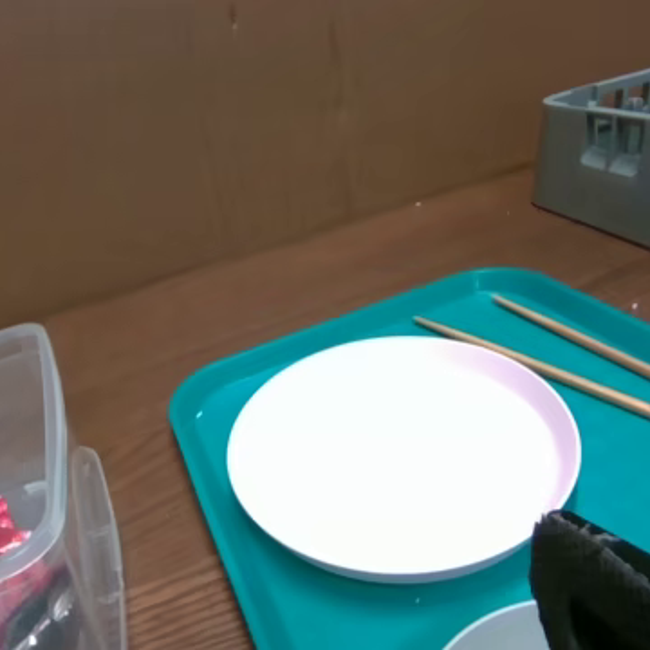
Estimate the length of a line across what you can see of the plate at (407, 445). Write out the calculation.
Actual size ≈ 17.9 cm
Edge pixels: (228, 459), (580, 459)
Apparent size = 580 - 228 = 352 px
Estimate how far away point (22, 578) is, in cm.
19.1
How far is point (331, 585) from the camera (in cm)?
27.2
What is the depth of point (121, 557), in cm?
31.2
